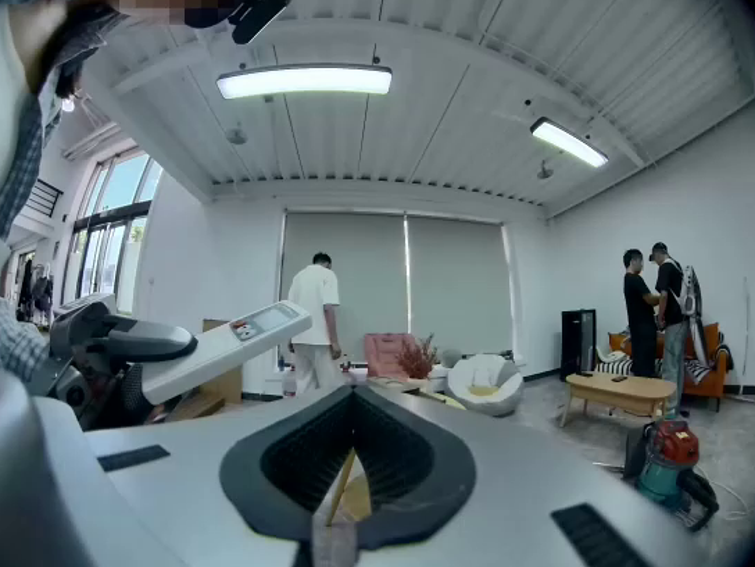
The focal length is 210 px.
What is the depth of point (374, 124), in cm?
178.1
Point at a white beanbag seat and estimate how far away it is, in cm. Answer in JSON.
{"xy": [487, 382], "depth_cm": 214.7}
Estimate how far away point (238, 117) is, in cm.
155.7
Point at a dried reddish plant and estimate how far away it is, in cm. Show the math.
Position in the image: (417, 360)
Edges: (399, 363), (436, 354)
Apparent size = √((436 - 399)² + (363 - 354)²) = 38 px
Physical size ≈ 17.5 cm
Distance from the camera = focal length · physical size / apparent size = 210 · 17.5 / 38 = 96.7 cm
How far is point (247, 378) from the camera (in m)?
2.351
